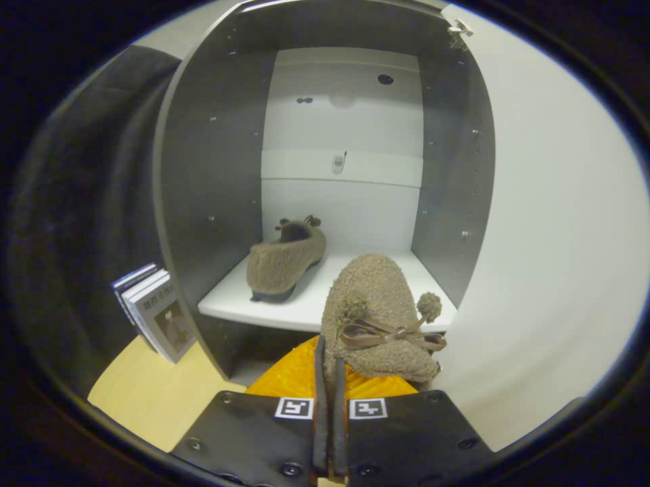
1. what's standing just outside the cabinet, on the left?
a few books
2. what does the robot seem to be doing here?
putting away or taking out a pair of slippers
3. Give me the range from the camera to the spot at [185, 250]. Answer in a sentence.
I'd estimate 9.0 inches.
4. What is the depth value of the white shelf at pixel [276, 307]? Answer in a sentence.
It's about 9.9 inches away.
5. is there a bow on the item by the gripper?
yes, a brown one
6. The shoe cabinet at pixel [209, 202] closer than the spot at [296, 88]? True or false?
true
